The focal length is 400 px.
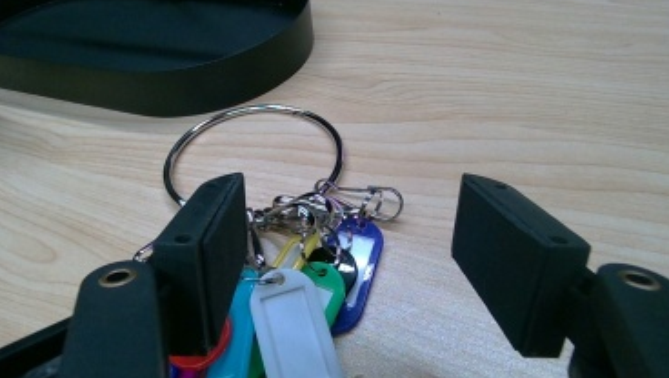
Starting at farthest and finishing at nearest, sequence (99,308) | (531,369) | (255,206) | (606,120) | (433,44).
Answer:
(433,44) > (606,120) > (255,206) > (531,369) > (99,308)

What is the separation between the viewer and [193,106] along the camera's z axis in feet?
0.714

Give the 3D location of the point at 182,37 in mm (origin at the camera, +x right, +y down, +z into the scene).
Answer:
(-112, -112, 286)

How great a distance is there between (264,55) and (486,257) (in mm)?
174

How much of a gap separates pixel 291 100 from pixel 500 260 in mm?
168

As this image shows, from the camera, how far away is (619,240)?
0.499 feet

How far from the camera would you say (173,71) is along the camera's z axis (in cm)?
20.0

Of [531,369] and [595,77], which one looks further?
[595,77]

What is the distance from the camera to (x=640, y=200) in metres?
0.164

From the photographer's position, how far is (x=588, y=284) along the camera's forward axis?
0.233ft

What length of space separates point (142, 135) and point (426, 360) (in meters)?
0.181

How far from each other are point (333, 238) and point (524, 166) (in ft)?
0.316

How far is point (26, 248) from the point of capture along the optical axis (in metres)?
0.165

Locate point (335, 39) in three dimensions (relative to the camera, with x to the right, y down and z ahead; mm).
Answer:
(0, -103, 271)

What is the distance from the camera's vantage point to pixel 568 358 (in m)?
0.123

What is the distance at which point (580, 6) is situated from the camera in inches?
10.94

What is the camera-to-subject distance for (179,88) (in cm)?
20.8

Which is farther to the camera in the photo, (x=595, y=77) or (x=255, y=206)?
(x=595, y=77)

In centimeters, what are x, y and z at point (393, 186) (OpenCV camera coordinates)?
(2.6, -0.1, 17.7)

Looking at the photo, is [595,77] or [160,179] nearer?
[160,179]

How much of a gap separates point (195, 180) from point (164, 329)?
5.37 inches

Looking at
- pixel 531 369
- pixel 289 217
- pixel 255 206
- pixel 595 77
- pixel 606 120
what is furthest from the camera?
pixel 595 77
